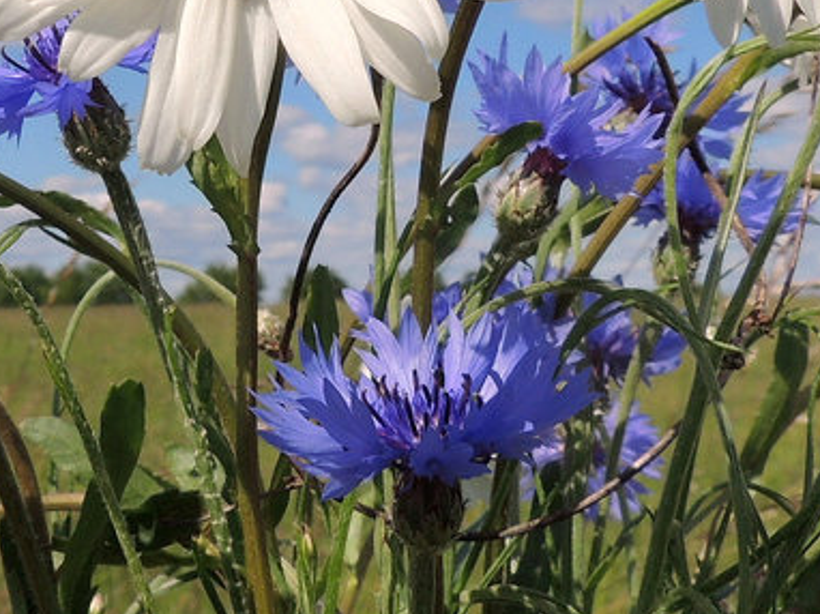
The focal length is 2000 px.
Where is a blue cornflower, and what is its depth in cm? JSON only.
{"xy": [423, 402], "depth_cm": 18.0}
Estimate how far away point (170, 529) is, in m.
0.207
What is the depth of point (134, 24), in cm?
17.2
